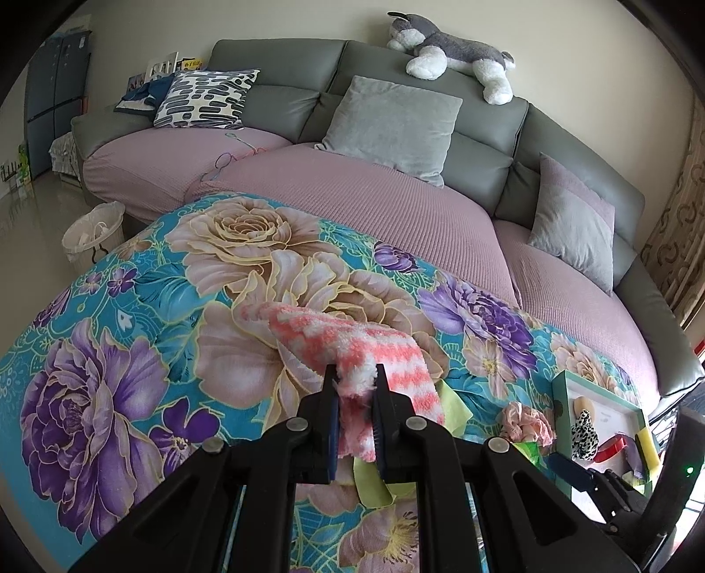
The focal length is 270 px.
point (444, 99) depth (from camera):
69.5 cm
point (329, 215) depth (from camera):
45.6 cm
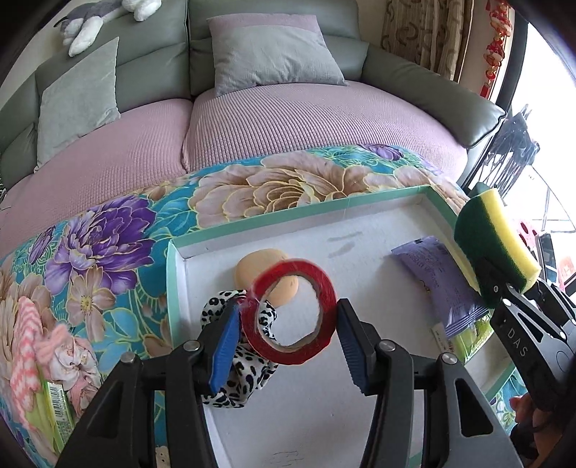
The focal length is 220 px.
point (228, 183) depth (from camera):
25.4 cm
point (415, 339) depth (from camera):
15.2 cm
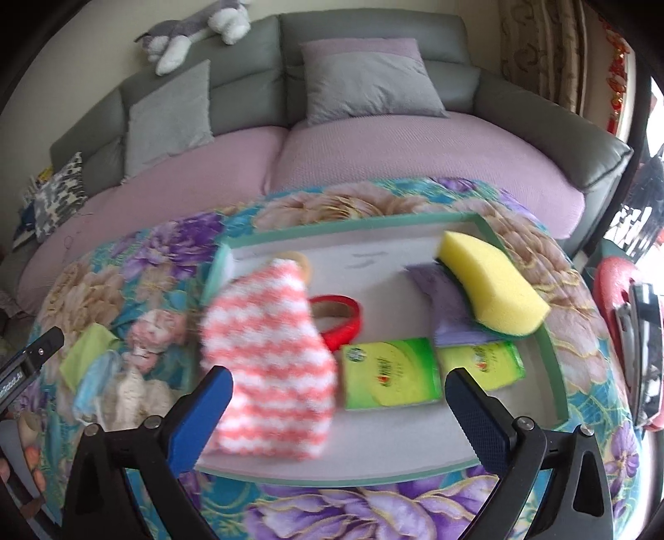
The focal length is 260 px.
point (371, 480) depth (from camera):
12.9 cm
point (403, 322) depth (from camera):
21.1 cm
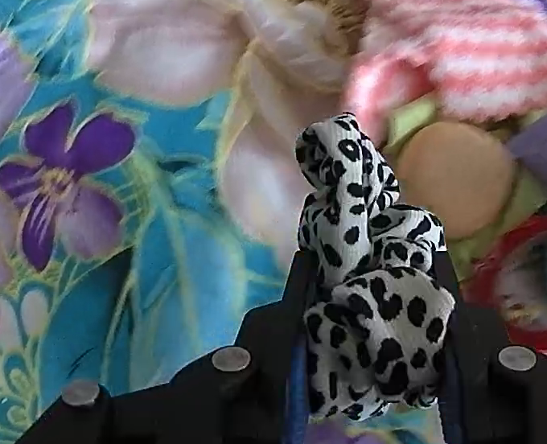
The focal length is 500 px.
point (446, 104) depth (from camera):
19.8 cm
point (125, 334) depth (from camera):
16.6 cm
